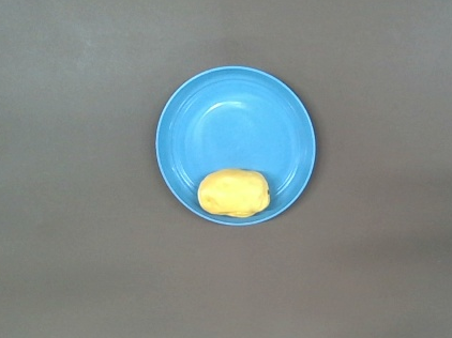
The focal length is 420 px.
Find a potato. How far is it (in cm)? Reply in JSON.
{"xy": [235, 193], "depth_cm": 50.4}
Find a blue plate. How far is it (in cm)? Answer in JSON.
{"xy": [235, 118], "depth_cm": 52.6}
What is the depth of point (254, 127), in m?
0.530
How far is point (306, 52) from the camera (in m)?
0.509
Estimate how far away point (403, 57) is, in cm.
51.1
